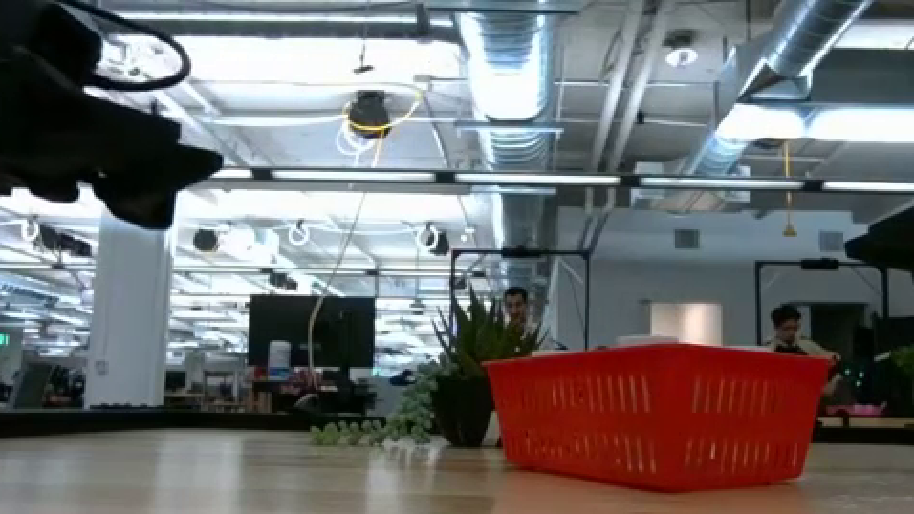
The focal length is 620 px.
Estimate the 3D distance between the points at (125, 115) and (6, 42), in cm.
8.9
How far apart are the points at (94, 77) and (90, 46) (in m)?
0.024
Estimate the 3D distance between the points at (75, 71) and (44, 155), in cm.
10.2
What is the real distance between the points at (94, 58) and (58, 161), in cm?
10.9
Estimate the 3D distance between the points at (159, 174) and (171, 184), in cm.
1.0
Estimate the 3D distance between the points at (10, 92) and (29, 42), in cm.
6.7
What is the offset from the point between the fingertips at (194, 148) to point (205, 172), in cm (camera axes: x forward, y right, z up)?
2.2, -0.4, -0.8
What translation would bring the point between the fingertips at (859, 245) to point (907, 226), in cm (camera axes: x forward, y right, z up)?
-2.7, 1.4, 0.7
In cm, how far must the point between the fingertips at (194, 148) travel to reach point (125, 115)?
3.7
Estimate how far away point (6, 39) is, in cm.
34.9
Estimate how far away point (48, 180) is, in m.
0.375
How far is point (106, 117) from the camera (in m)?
0.333
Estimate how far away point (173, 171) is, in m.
0.385
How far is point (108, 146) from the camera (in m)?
0.332
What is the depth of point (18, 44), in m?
0.349
